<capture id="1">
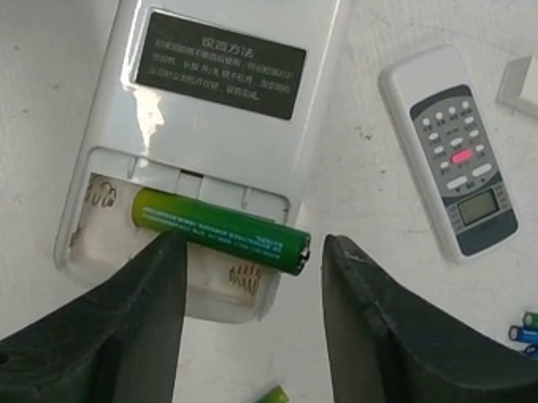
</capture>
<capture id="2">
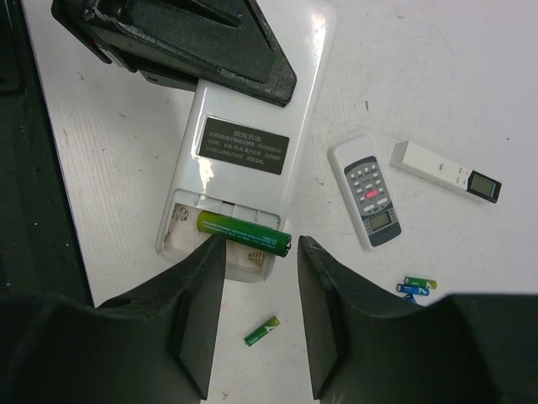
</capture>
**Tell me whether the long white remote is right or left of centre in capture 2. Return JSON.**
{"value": "right"}

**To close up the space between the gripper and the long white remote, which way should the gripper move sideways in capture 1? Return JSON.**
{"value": "right"}

